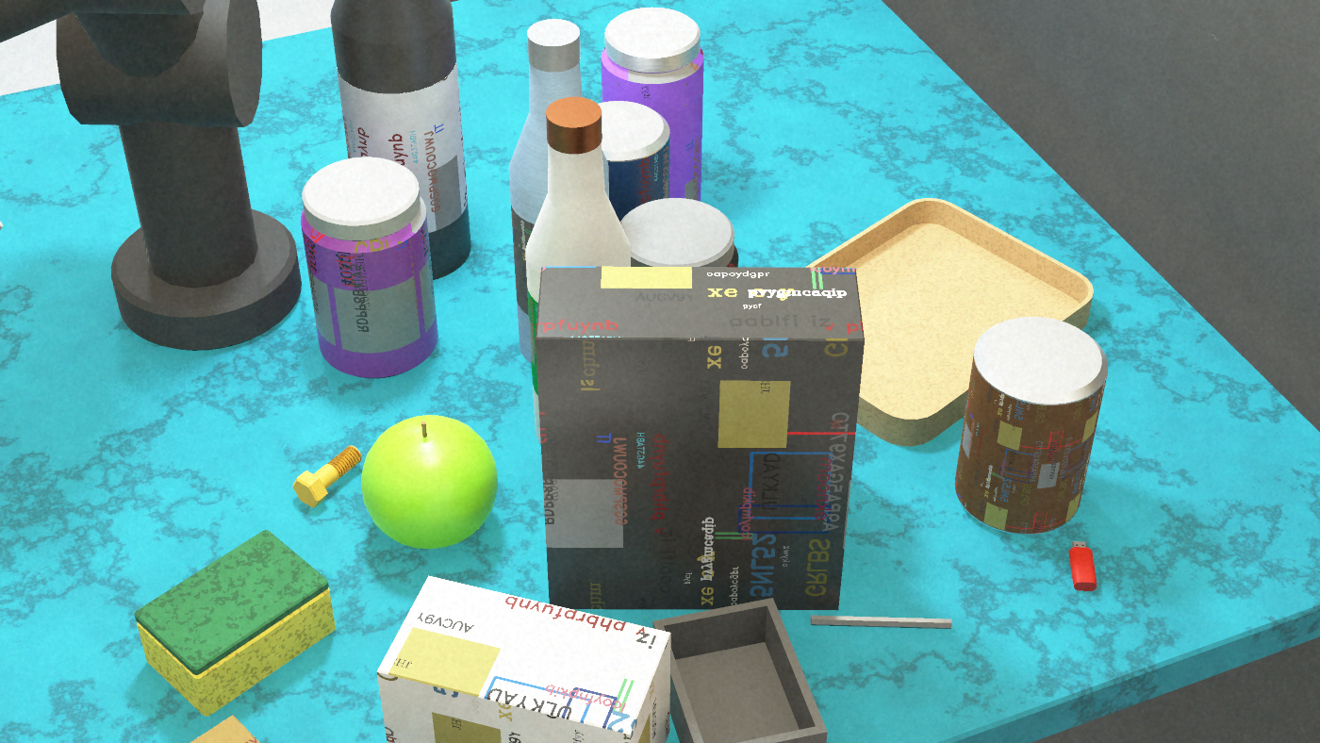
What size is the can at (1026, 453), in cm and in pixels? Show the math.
Physical size ≈ 12.5 cm
Edge pixels: (1015, 533), (1047, 318)
Size in pixels = √((1047 - 1015)² + (533 - 318)²) = 217 px
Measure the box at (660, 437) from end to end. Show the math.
Physical size ≈ 16.1 cm
Edge pixels: (540, 437), (854, 438)
Size in pixels = √((854 - 540)² + (438 - 437)²) = 314 px
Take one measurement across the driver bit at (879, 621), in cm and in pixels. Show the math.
Physical size ≈ 7.7 cm
Edge pixels: (811, 620), (951, 624)
Size in pixels = √((951 - 811)² + (624 - 620)²) = 140 px
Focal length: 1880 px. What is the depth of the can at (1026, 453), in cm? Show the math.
Distance = focal length × physical size / size in pixels = 1880 × 12.5 / 217 = 108.3 cm
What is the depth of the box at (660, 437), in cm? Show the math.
Distance = focal length × physical size / size in pixels = 1880 × 16.1 / 314 = 96.4 cm
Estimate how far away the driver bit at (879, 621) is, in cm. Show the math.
Distance = focal length × physical size / size in pixels = 1880 × 7.7 / 140 = 103.4 cm
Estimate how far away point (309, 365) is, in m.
1.206
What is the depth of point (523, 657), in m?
0.919
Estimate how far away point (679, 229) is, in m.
1.135
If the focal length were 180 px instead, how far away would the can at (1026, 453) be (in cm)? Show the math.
Distance = focal length × physical size / size in pixels = 180 × 12.5 / 217 = 10.4 cm
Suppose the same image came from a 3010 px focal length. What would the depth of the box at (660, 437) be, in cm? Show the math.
Distance = focal length × physical size / size in pixels = 3010 × 16.1 / 314 = 154.3 cm
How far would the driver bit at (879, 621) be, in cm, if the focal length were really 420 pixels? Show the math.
Distance = focal length × physical size / size in pixels = 420 × 7.7 / 140 = 23.1 cm
